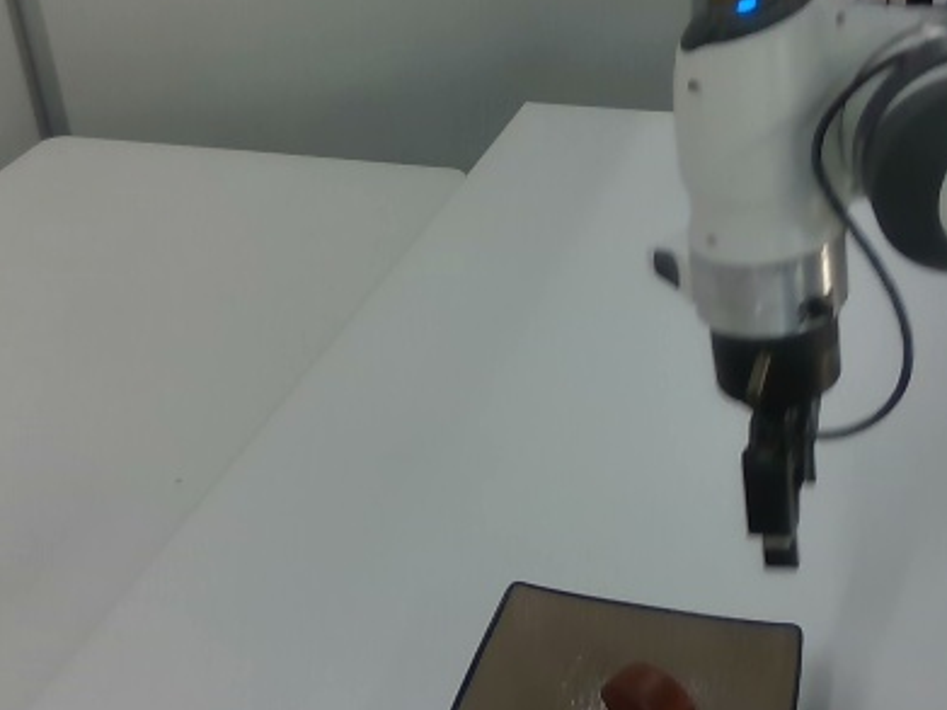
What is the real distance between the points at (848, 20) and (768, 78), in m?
0.056
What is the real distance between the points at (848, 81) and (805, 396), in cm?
18.3
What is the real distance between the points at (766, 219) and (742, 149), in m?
0.045
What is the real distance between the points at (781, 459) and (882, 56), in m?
0.229
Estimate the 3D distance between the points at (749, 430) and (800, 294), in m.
0.114
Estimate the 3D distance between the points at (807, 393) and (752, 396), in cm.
3.2
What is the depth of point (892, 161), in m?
0.715
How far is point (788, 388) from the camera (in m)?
0.864
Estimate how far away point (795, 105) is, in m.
0.760
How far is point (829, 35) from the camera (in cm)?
75.9
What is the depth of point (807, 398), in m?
0.870
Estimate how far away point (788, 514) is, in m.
0.876
